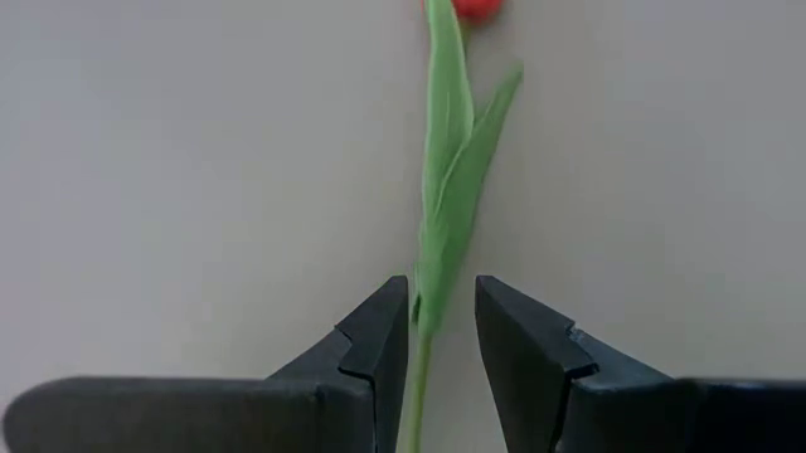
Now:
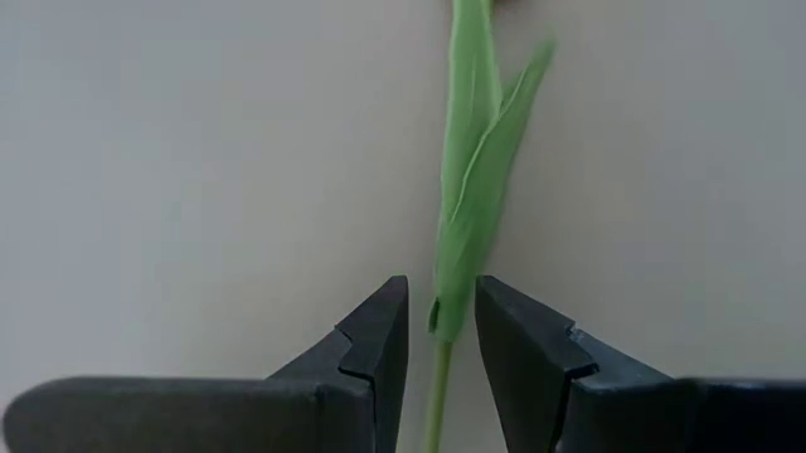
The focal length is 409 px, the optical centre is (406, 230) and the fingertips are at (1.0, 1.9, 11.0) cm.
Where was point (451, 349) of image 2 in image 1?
[431, 341]
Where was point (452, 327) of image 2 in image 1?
[432, 321]
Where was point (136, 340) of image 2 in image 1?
[152, 338]
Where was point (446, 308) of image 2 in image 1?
[426, 304]
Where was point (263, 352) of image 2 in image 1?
[270, 348]
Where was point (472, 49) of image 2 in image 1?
[451, 75]
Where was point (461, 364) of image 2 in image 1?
[443, 356]
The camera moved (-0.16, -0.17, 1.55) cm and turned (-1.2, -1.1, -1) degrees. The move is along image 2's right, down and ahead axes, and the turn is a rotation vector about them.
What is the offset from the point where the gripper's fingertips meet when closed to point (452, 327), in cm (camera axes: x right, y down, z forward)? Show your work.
Match in image 1: (432, 321)
Lens distortion: small, but the parallax is too slight for a reliable depth
Depth by eye ≈ 12.0 cm
Right of the camera = (x - centre x) · depth / focal length = (452 - 406) · 12.0 / 409 = 1.3 cm
Down from the camera = (y - centre y) · depth / focal length = (327 - 230) · 12.0 / 409 = 2.8 cm
Offset = (right, down, depth) - fingertips = (1.3, 2.8, 12.0) - (1.0, 1.9, 11.0) = (0.3, 0.9, 1.0) cm
Would closing now pinch that exact spot? maybe
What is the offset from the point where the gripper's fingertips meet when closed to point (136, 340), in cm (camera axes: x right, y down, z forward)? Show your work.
Match in image 1: (152, 338)
Lens distortion: small
Corrected for the turn = (152, 338) rotated by (1.2, 1.1, 1) degrees = (162, 323)
Parallax in x = 162 - 136 = 26 px
Pixels from centre = 162 - 406 = -244 px
Depth = (focal length · move right - pixels from centre · move ahead) / parallax = (409 · (-0.16) - (-244) · 1.55) / 26 = (-65.44 - (-378.2)) / 26 = 312.76 / 26 = 12.0 cm
Right of the camera = (x - centre x) · depth / focal length = (136 - 406) · 12.0 / 409 = -7.9 cm
Down from the camera = (y - centre y) · depth / focal length = (340 - 230) · 12.0 / 409 = 3.2 cm
Offset = (right, down, depth) - fingertips = (-7.9, 3.2, 12.0) - (1.0, 1.9, 11.0) = (-8.9, 1.3, 1.0) cm
Would closing now pinch that exact spot? no
